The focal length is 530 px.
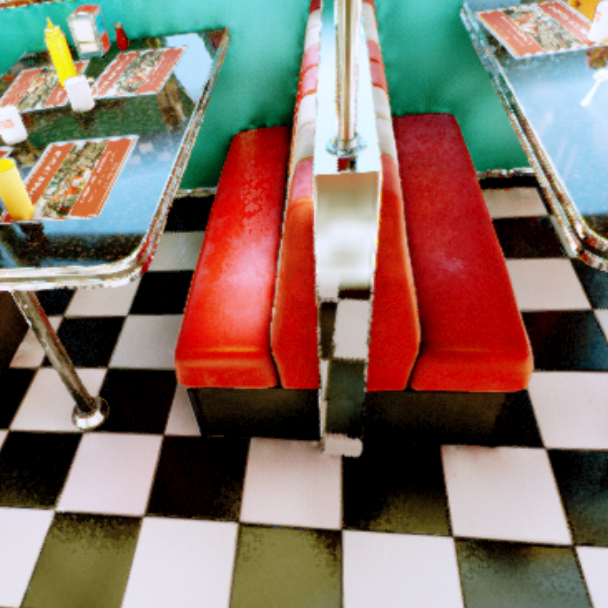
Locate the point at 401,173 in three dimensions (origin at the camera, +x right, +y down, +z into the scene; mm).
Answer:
(380, -527, 2353)

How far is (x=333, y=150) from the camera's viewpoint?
120cm

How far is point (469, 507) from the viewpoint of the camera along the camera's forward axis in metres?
1.73

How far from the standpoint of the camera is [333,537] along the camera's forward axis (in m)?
1.66

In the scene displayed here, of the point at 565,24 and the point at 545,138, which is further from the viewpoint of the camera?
the point at 565,24

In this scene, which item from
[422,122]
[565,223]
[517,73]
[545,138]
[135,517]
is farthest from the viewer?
[422,122]

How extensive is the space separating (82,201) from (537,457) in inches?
65.5

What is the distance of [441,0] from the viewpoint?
247 cm

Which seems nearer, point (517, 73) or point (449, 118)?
point (517, 73)

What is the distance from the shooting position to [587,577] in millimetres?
1578

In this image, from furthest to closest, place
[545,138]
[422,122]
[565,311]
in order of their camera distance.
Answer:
[422,122]
[565,311]
[545,138]

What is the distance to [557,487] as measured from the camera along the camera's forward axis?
5.85ft

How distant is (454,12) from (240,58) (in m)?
0.94

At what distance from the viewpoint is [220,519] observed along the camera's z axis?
1.70 meters

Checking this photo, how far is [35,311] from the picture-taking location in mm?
1618

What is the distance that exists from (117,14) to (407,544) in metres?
2.52

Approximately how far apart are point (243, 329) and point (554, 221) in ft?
5.99

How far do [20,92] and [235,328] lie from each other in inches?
56.8

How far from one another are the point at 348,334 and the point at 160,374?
1.05m

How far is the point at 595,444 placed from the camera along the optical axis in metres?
1.90

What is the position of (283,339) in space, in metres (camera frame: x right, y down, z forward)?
(-0.07, 0.11, 1.56)

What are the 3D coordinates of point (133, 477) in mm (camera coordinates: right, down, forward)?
(-624, 636, 1820)
